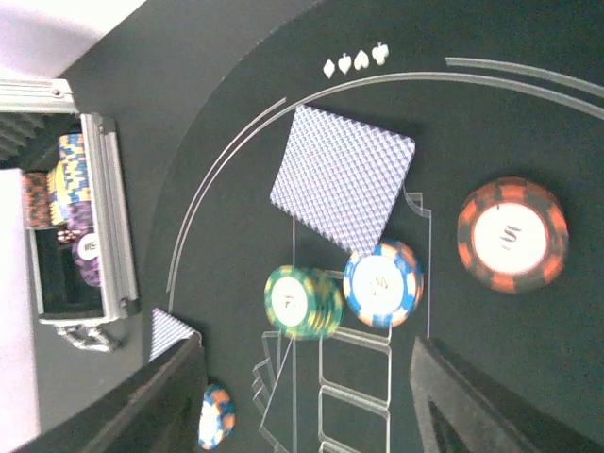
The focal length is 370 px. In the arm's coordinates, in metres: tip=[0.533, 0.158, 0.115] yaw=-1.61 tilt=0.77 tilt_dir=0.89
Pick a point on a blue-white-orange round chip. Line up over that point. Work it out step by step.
Blue-white-orange round chip: pixel (380, 280)
Going straight down, the gripper lands at: (440, 293)
Error right in the picture ~ -0.026 m
Error up in the picture ~ 0.005 m
Picture right, in the arm's axes = (cos(yaw), sin(yaw)) = (cos(-1.61), sin(-1.61)) = (-0.039, -0.999)
Picture up, in the arm's axes = (-sin(yaw), cos(yaw)) = (0.999, -0.039)
Move = error right * picture right + error up * picture up = -0.026 * (-0.039, -0.999) + 0.005 * (0.999, -0.039) = (0.006, 0.026) m
Goal = tip + move = (0.533, 0.158) + (0.006, 0.026) = (0.539, 0.184) m
Distance to move = sqrt(0.006**2 + 0.026**2) = 0.027 m
Lined up before moving (within 0.02 m)? 0.027 >= 0.02, so no
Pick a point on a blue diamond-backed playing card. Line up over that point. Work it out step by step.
Blue diamond-backed playing card: pixel (344, 165)
Going straight down, the gripper lands at: (440, 293)
Error right in the picture ~ -0.050 m
Error up in the picture ~ 0.065 m
Picture right, in the arm's axes = (cos(yaw), sin(yaw)) = (cos(-1.61), sin(-1.61)) = (-0.039, -0.999)
Picture up, in the arm's axes = (-sin(yaw), cos(yaw)) = (0.999, -0.039)
Move = error right * picture right + error up * picture up = -0.050 * (-0.039, -0.999) + 0.065 * (0.999, -0.039) = (0.067, 0.047) m
Goal = tip + move = (0.533, 0.158) + (0.067, 0.047) = (0.600, 0.205) m
Distance to move = sqrt(0.067**2 + 0.047**2) = 0.082 m
Lined up before moving (within 0.02 m)? 0.082 >= 0.02, so no
